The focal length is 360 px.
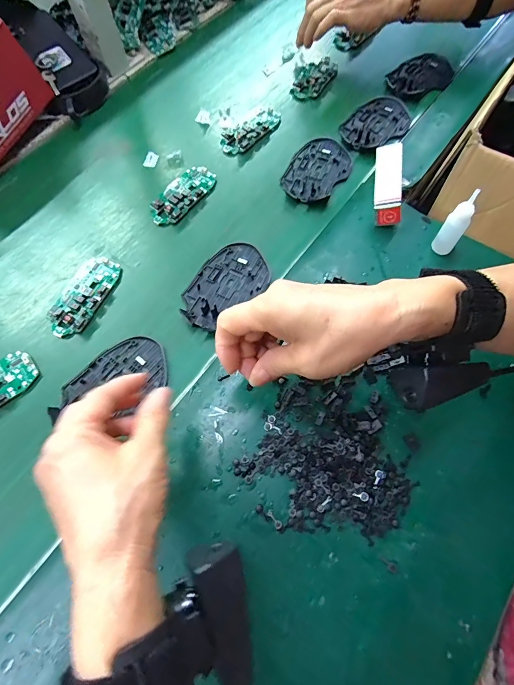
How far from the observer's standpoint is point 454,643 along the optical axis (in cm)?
25.4

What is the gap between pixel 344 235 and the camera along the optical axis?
0.405 m

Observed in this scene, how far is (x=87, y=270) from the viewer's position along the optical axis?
395mm

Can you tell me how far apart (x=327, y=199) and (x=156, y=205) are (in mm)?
204

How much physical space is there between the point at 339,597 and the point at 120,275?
365 mm

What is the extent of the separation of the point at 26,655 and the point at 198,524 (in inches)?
5.75

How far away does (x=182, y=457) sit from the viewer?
1.002ft

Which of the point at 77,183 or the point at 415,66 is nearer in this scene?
the point at 77,183

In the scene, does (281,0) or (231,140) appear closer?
(231,140)

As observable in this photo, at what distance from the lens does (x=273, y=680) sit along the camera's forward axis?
0.803 ft

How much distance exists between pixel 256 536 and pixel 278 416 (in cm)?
9.7

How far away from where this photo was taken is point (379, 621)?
26.1 centimetres

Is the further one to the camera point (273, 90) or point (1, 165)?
point (273, 90)

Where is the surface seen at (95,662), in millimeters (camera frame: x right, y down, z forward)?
(-70, 139, 154)

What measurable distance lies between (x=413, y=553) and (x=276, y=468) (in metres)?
0.122

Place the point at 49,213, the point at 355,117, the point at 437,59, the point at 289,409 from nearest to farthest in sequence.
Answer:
the point at 289,409 < the point at 49,213 < the point at 355,117 < the point at 437,59

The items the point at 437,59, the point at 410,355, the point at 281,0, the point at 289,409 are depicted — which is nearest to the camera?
the point at 410,355

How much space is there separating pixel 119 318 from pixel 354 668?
14.01 inches

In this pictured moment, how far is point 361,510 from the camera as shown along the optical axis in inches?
11.29

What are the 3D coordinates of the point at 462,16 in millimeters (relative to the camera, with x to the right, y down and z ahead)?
(304, -481, 525)

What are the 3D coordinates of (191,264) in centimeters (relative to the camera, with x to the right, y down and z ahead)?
(-7.3, -8.7, 39.6)

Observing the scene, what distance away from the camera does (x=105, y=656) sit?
6.06 inches

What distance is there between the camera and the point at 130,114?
1.735 feet
